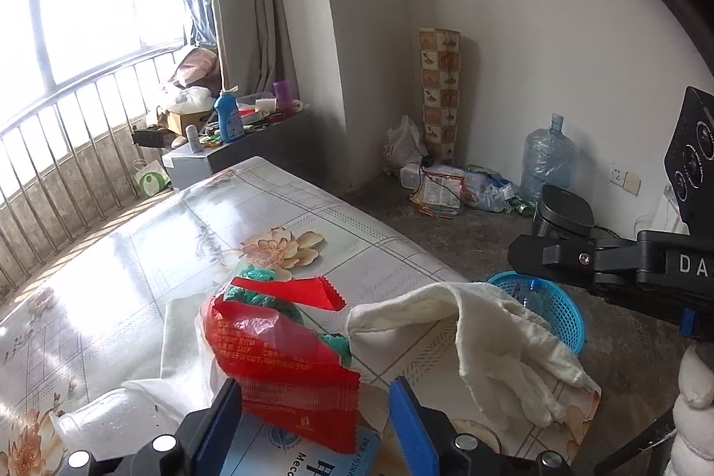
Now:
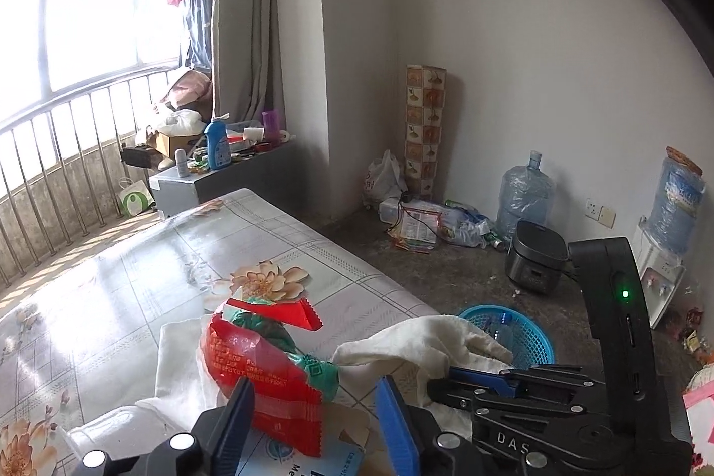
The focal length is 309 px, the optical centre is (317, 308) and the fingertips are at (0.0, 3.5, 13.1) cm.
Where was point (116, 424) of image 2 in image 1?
[109, 411]
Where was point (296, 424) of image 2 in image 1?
[302, 407]
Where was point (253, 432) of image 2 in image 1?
[250, 421]
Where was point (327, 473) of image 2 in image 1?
[336, 463]
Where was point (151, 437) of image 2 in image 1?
[141, 425]
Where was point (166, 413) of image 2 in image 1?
[162, 396]
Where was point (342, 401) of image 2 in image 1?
[358, 376]
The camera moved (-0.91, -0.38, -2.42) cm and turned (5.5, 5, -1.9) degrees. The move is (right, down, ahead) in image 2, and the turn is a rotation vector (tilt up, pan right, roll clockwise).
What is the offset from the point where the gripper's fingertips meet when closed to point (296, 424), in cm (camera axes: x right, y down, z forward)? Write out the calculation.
In image 1: (302, 407)
Lens distortion: small
Corrected for the turn = (302, 407) rotated by (-5.5, -5, 1.9) degrees = (270, 441)
Disparity in x = 270 - 296 = -26 px
Pixels from centre = 270 - 317 = -47 px
Depth = (focal length × move right - pixels from centre × move ahead) / disparity = (309 × (-0.91) - (-47) × (-2.42)) / (-26) = (-281.19 - 113.74) / (-26) = -394.93 / (-26) = 15.2 cm
Right of the camera ≈ -1.1 cm
Down from the camera ≈ 6.0 cm
From the fingertips = (right, down, depth) - fingertips = (-1.1, 6.0, 15.2) - (0.0, 3.5, 13.1) = (-1.1, 2.5, 2.1) cm
If I closed now, would that point be between the fingertips? no
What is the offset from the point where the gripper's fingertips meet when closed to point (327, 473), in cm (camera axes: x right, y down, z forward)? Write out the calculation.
In image 1: (336, 463)
Lens distortion: too large to triangulate
Estimated depth ≈ 14.3 cm
Right of the camera ≈ 0.5 cm
Down from the camera ≈ 8.5 cm
From the fingertips = (right, down, depth) - fingertips = (0.5, 8.5, 14.3) - (0.0, 3.5, 13.1) = (0.5, 5.0, 1.2) cm
If I closed now, would that point be between the fingertips? no
